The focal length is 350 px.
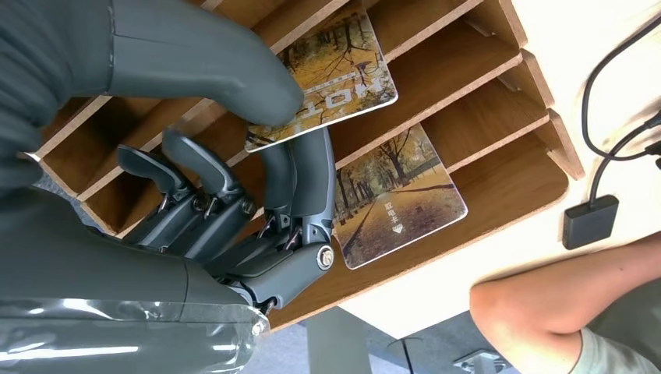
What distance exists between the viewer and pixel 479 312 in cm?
36.9

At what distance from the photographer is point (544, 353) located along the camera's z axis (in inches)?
13.46

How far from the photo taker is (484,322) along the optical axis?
36.5 centimetres

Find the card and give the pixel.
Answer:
[335, 73]

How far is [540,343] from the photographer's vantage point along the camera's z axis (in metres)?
0.343

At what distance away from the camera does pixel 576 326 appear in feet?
1.132

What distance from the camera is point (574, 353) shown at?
13.29 inches

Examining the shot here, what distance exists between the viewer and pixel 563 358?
1.109 feet

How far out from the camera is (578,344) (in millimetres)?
341
